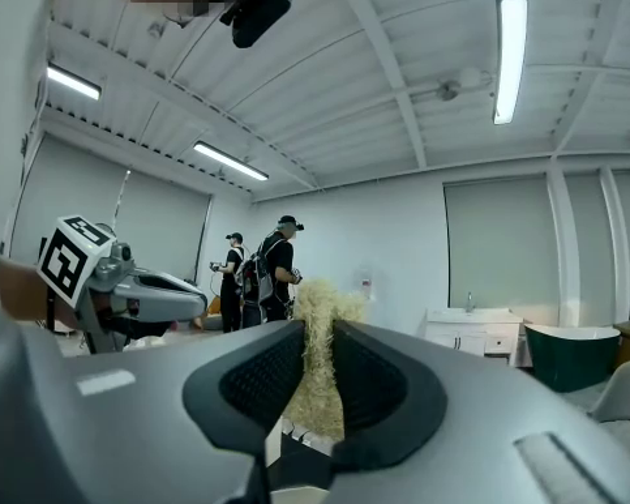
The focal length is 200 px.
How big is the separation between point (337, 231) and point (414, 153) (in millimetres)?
1664

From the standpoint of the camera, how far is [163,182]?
304.0 cm

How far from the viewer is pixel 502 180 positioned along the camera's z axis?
1874mm

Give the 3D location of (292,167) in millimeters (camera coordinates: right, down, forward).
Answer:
(-355, -1308, 2868)

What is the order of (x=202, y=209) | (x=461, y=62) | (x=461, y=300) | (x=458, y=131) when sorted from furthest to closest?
(x=202, y=209)
(x=461, y=300)
(x=458, y=131)
(x=461, y=62)

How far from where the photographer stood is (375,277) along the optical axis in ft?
8.981

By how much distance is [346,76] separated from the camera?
4.154ft

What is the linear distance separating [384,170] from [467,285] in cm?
194.5

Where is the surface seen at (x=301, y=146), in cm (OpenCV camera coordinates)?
(-18.7, -142.9, 243.5)

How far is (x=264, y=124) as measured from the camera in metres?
2.001

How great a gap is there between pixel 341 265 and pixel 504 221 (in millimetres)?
2375

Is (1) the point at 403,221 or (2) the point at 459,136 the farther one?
(1) the point at 403,221

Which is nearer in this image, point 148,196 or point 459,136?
point 459,136

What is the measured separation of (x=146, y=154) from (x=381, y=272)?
4.279m

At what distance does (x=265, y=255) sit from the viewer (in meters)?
1.782

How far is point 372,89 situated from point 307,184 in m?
1.985

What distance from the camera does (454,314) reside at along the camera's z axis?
197.1cm

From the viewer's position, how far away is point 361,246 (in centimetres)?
289.8

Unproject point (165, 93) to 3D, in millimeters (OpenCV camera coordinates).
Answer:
(-1504, -1484, 1270)

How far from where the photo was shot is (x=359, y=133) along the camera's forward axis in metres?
2.045

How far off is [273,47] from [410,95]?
1288 mm

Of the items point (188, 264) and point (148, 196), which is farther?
point (188, 264)

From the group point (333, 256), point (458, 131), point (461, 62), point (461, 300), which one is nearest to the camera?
point (461, 62)
